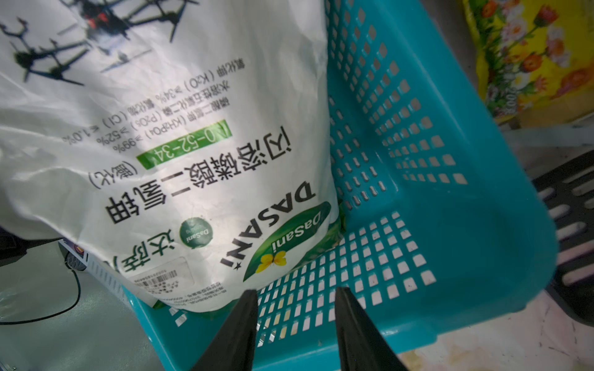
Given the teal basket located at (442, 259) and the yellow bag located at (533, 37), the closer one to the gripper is the teal basket.
